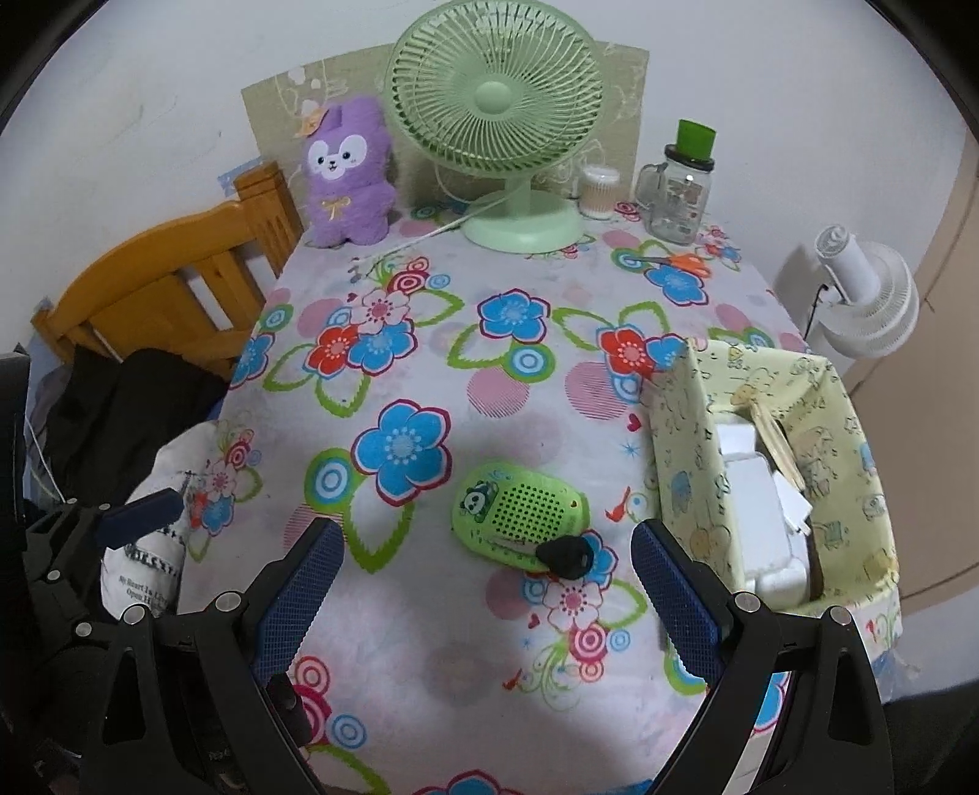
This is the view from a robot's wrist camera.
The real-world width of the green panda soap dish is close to 4 in.
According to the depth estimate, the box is 10 in from the camera.
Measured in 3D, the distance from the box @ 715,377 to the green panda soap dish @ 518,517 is 7 in.
